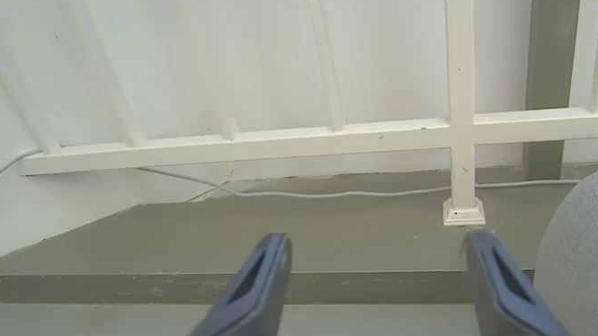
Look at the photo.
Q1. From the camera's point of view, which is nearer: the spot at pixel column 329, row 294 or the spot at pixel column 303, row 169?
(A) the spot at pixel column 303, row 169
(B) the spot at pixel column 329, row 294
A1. B

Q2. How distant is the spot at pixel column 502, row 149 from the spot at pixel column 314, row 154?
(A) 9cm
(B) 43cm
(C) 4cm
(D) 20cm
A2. B

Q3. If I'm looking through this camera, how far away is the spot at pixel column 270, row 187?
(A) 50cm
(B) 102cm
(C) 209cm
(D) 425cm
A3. B

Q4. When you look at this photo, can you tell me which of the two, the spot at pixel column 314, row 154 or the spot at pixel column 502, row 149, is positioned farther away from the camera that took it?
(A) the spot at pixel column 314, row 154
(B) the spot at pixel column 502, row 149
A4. B

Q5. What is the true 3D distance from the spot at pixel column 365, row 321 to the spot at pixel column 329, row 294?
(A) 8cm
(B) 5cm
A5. A

